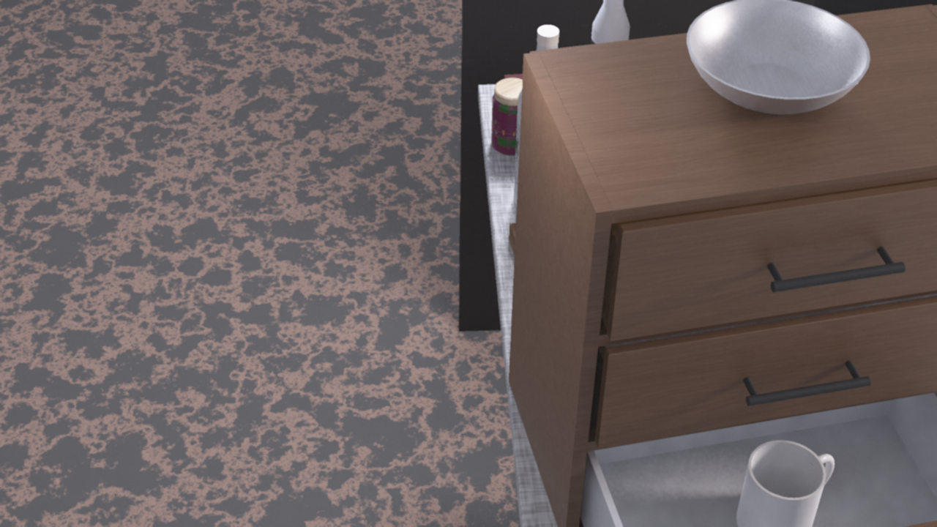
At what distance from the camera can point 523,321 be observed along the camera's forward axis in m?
1.706

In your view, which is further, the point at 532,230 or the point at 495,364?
the point at 495,364

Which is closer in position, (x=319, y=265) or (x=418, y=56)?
(x=319, y=265)

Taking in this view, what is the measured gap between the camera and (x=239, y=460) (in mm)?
2942

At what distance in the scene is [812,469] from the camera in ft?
5.344

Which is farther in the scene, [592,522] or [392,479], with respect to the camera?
[392,479]

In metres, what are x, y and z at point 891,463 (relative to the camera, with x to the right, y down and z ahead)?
(0.526, 0.249, 1.735)

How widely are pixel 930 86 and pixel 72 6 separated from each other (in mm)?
3304

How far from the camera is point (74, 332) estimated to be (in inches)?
126.64

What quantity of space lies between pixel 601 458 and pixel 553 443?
0.107 m

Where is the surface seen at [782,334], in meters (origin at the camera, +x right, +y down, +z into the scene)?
(0.332, 0.075, 1.473)

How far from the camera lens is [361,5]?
168.24 inches

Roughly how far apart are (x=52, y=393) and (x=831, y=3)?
6.173 ft

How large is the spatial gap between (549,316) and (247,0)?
9.708 feet

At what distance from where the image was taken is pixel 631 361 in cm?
144.8

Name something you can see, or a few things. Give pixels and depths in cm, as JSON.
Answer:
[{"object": "jar", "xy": [505, 115], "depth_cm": 216.1}, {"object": "bowl", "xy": [777, 55], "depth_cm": 150.1}]

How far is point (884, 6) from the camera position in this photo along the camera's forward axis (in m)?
2.054

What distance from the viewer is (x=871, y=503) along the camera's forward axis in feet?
5.539
